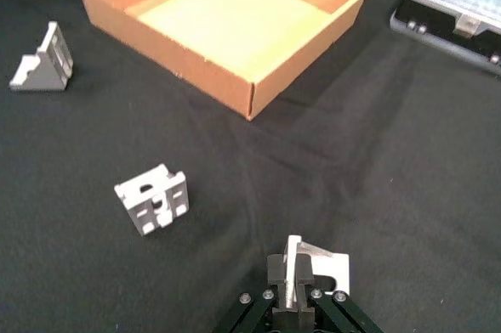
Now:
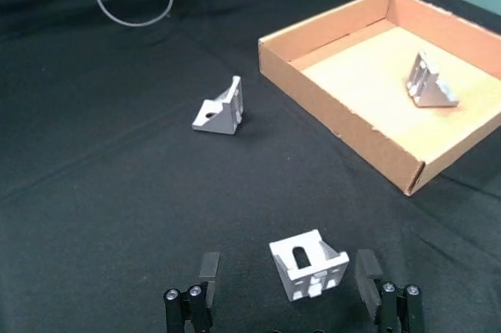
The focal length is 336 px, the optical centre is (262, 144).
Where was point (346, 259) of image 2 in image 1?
[183, 178]
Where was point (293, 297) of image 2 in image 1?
[143, 231]
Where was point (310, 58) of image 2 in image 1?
[147, 3]
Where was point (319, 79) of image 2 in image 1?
[157, 24]
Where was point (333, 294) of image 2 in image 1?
[185, 219]
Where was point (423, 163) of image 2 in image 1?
[252, 84]
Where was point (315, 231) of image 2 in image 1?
[162, 166]
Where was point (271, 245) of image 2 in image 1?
[116, 188]
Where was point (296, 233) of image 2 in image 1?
[142, 172]
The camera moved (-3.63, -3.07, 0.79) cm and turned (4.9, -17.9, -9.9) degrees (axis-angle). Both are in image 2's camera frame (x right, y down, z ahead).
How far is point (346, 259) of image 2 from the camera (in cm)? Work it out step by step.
In image 1: (183, 178)
Lens distortion: small
Corrected for the turn = (183, 178) rotated by (-4.9, 17.9, 9.9) degrees = (282, 201)
Disparity in x = 282 - 346 = -64 px
Pixels from centre = 282 - 262 = 20 px
Depth = (focal length · move right - pixels from centre · move ahead) / disparity = (336 · (-3.63) - 20 · 0.79) / (-64) = (-1219.68 - 15.8) / (-64) = -1235.48 / (-64) = 19.3 cm
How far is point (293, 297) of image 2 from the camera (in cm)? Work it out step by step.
In image 1: (143, 231)
Lens distortion: small
Corrected for the turn = (143, 231) rotated by (-4.9, 17.9, 9.9) degrees = (236, 244)
Disparity in x = 236 - 293 = -57 px
Pixels from centre = 236 - 262 = -26 px
Depth = (focal length · move right - pixels from centre · move ahead) / disparity = (336 · (-3.63) - (-26) · 0.79) / (-57) = (-1219.68 - (-20.54)) / (-57) = -1199.14 / (-57) = 21.0 cm
